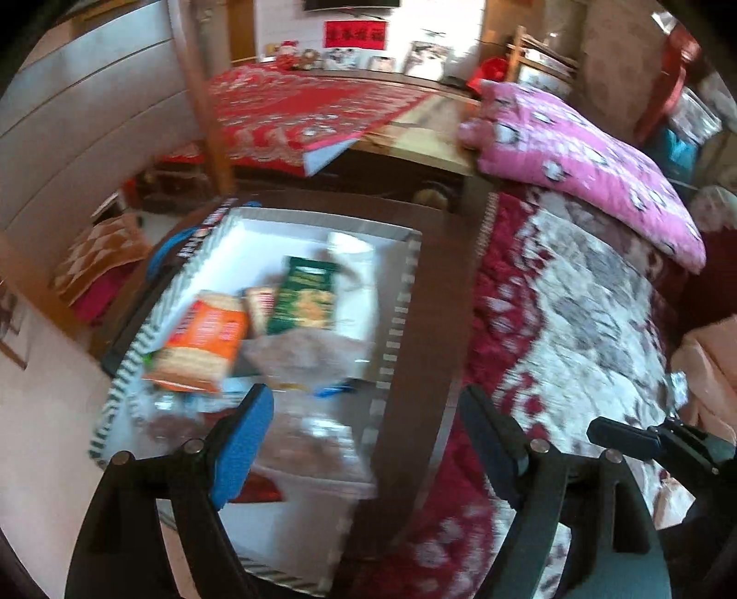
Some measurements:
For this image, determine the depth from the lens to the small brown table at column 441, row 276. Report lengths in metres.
0.303 metres
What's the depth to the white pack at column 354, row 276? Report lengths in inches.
10.5 inches
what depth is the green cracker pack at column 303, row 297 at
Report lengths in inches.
9.3 inches
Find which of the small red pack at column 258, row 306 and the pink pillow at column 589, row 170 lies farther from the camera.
the pink pillow
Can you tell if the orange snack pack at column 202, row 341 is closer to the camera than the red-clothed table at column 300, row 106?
yes
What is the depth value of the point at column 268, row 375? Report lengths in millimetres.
174 millimetres
